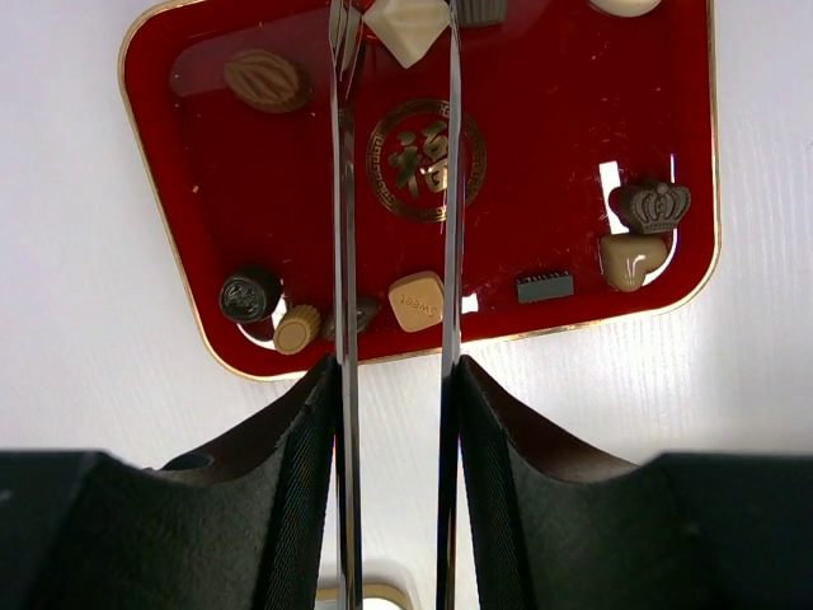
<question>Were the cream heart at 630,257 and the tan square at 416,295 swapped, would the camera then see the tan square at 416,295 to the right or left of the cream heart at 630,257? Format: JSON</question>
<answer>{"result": "right"}</answer>
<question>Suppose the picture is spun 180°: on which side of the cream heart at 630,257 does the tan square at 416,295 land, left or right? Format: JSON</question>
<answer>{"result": "right"}</answer>
